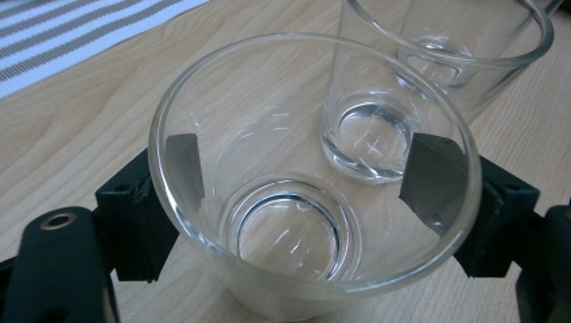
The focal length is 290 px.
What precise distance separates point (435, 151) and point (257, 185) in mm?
83

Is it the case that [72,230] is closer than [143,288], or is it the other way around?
[72,230]

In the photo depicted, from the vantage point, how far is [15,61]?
0.630 ft

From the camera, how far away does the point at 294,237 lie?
0.460ft

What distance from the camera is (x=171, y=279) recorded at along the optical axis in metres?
0.126

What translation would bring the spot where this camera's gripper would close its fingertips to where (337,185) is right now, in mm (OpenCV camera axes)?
(21, 16, 38)

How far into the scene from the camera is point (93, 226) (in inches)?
2.56

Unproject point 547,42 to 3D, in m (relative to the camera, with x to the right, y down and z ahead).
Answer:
(0.087, -0.040, 0.097)

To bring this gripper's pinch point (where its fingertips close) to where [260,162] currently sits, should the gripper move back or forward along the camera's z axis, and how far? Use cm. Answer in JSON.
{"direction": "forward", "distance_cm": 3.7}

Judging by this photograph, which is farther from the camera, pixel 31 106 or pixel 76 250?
pixel 31 106

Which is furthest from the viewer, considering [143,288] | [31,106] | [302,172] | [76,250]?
[31,106]

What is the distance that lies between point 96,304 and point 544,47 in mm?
139

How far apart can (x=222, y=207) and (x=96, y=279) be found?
82mm

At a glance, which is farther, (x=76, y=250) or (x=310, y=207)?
(x=310, y=207)

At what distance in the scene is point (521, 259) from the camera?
7.1 centimetres

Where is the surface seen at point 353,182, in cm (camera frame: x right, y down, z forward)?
(3.3, 1.0, 14.3)

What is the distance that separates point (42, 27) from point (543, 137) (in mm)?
360

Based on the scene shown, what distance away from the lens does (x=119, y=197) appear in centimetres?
6.8

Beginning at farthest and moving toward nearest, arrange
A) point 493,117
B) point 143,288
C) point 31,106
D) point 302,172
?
point 493,117
point 31,106
point 302,172
point 143,288

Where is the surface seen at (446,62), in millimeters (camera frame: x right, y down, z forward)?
(49, -30, 89)

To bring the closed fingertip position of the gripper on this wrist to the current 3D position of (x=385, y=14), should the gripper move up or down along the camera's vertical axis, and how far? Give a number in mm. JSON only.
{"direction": "up", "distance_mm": 70}

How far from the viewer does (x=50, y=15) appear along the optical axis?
223 millimetres

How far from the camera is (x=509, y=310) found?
0.421 feet

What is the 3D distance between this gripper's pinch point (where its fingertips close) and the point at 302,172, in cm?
4.4

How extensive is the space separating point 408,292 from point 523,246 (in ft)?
0.231

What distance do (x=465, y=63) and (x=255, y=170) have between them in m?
0.095

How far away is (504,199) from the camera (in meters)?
0.069
